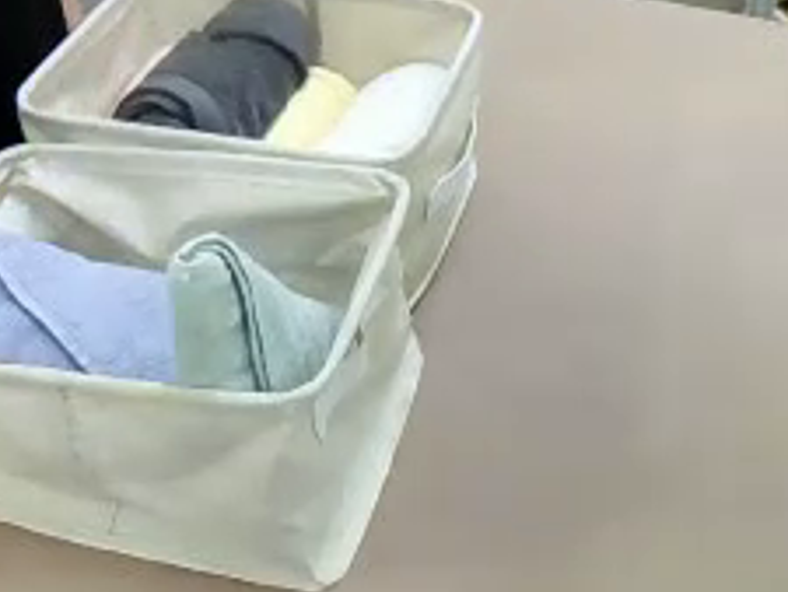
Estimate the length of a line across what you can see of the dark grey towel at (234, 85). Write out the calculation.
Physical size ~ 8.3 cm
Edges: (188, 40), (273, 124)
Size in the image = sqrt((273 - 188)**2 + (124 - 40)**2) = 120 px
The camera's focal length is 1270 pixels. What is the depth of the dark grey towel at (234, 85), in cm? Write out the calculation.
Depth = focal length * physical size / size in the image = 1270 * 8.3 / 120 = 87.8 cm
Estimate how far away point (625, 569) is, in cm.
70.0
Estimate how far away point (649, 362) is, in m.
0.819
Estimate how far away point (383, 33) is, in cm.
93.0
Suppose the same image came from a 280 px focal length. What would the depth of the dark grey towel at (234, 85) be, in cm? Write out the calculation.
Depth = focal length * physical size / size in the image = 280 * 8.3 / 120 = 19.4 cm
